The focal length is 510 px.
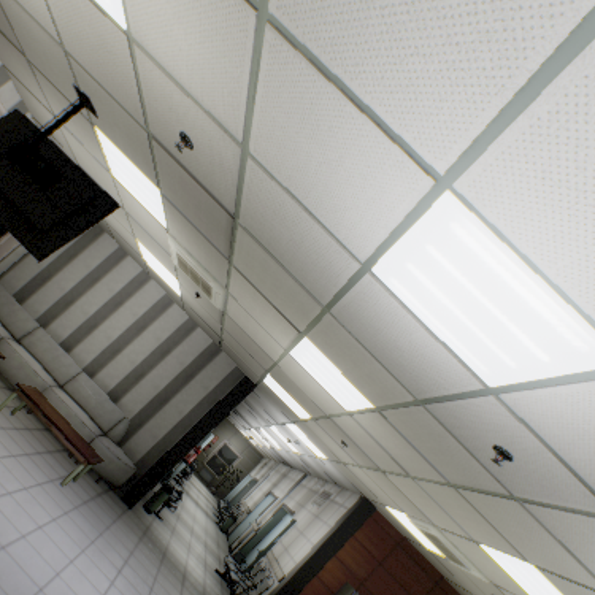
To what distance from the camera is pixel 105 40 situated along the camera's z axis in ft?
11.5

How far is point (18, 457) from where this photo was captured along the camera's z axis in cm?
601

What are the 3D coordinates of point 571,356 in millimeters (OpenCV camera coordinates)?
(1131, 264, 2266)

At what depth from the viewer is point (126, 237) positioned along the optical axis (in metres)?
8.62

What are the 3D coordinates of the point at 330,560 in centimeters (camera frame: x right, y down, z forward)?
(60, 492, 905)

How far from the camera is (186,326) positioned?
32.0 ft

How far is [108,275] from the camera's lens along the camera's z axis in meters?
9.77

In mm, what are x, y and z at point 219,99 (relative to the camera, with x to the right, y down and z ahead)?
(-451, -1074, 2926)

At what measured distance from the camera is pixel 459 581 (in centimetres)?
837

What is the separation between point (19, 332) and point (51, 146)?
557cm

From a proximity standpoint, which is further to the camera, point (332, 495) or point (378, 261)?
point (332, 495)

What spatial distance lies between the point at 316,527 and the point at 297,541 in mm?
587

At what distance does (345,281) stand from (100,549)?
4.94m

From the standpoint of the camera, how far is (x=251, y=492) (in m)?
20.2

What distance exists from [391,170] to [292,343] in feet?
11.2

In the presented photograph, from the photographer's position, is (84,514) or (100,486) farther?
(100,486)

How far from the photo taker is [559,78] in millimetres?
1523

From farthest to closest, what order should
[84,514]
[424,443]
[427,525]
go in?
[427,525] → [84,514] → [424,443]

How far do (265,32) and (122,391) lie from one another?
8.18 metres

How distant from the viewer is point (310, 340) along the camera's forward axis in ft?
16.0

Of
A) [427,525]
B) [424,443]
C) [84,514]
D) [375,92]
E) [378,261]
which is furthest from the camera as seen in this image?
[427,525]

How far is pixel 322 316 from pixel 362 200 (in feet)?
5.68

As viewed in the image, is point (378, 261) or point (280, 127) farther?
point (378, 261)
